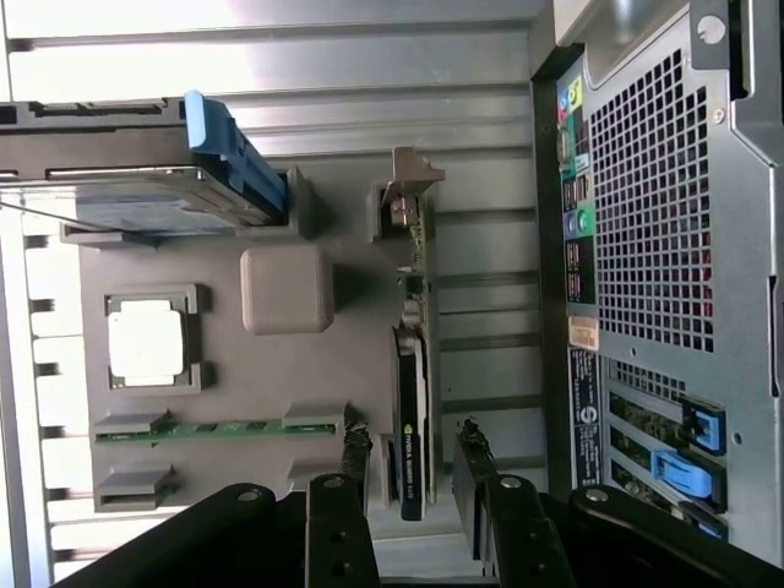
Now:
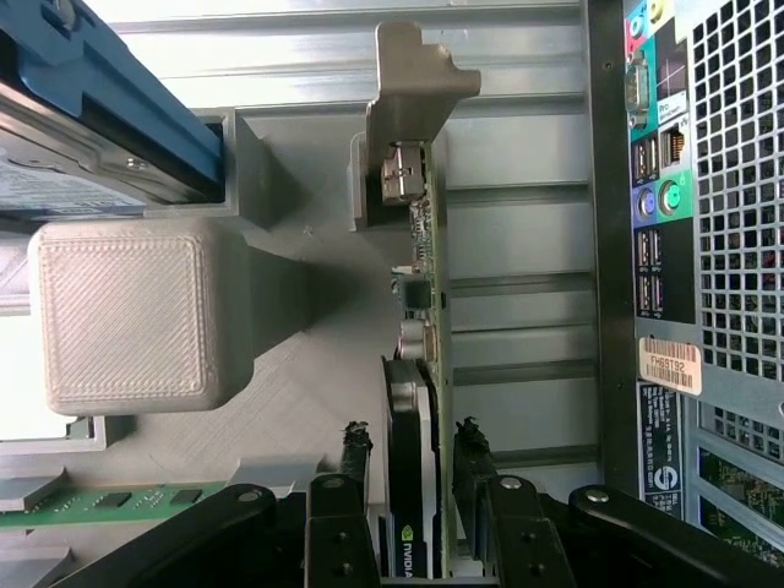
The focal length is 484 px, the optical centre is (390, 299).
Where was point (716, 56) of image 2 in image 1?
[604, 134]
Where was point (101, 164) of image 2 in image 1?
[231, 209]
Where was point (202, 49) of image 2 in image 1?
[263, 113]
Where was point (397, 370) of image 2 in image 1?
[401, 332]
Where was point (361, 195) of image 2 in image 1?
[378, 220]
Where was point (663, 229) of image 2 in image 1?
[580, 242]
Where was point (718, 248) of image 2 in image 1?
[606, 255]
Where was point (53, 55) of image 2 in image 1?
[238, 167]
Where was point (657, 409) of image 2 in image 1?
[582, 366]
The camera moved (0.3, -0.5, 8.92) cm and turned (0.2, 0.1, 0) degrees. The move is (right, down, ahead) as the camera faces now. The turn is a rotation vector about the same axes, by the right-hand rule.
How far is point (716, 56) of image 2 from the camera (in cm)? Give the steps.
In image 1: (604, 134)
Lens distortion: small
With the camera's turn undone = (604, 134) rotated by (-0.2, -0.1, 0) degrees = (603, 136)
Shift in x = 603 - 716 = -113 px
Pixels from centre = 603 - 390 = 213 px
Depth = (focal length * move right - pixels from centre * move ahead) / shift = (484 * 0.3 - 213 * 8.92) / (-113) = (145.2 - 1899.96) / (-113) = -1754.76 / (-113) = 15.5 cm
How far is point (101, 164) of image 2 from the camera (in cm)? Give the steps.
In image 1: (231, 209)
Lens distortion: small
With the camera's turn undone = (231, 209) rotated by (-0.2, -0.1, 0) degrees = (230, 211)
Shift in x = 230 - 101 = 129 px
Pixels from centre = 230 - 390 = -160 px
Depth = (focal length * move right - pixels from centre * move ahead) / shift = (484 * 0.3 - (-160) * 8.92) / 129 = (145.2 - (-1427.2)) / 129 = 1572.4 / 129 = 12.2 cm
